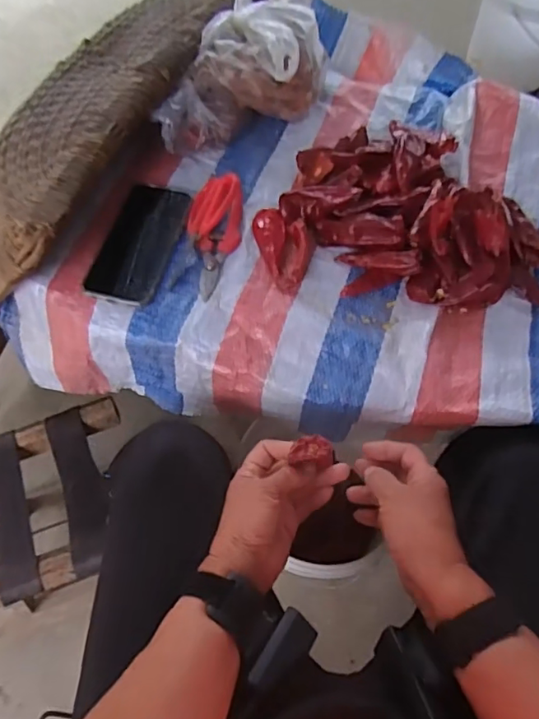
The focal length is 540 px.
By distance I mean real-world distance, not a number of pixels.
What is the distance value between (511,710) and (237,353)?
36.3cm

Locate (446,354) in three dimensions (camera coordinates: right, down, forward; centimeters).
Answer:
(17.7, -0.5, 54.5)

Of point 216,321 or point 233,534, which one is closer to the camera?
point 233,534

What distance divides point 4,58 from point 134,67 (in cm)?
129.3

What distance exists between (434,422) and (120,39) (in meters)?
0.582

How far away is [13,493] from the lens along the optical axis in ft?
2.219

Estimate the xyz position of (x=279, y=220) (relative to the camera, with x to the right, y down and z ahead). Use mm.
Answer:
(11, -156, 606)

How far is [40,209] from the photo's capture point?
0.518 m

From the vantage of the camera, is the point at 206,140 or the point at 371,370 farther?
the point at 206,140

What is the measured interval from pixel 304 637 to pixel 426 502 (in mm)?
141

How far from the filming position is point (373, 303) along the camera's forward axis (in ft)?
1.904

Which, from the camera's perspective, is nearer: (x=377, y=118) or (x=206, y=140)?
(x=206, y=140)

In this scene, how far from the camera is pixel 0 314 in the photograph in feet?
2.112

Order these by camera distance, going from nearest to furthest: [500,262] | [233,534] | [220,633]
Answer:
1. [220,633]
2. [233,534]
3. [500,262]

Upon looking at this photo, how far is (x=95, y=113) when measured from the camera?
59.0cm

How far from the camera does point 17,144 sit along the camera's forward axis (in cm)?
55.3

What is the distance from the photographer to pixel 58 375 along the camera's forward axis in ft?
2.172

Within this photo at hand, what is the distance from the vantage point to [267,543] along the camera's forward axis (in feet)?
1.417

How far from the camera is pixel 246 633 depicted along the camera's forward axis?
0.397m

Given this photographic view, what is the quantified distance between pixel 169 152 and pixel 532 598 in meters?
0.582

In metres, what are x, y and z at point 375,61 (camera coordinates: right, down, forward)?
(0.154, -0.435, 0.782)

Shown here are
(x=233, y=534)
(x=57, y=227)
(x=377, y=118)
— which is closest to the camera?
(x=233, y=534)

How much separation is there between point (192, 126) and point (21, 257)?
271 millimetres
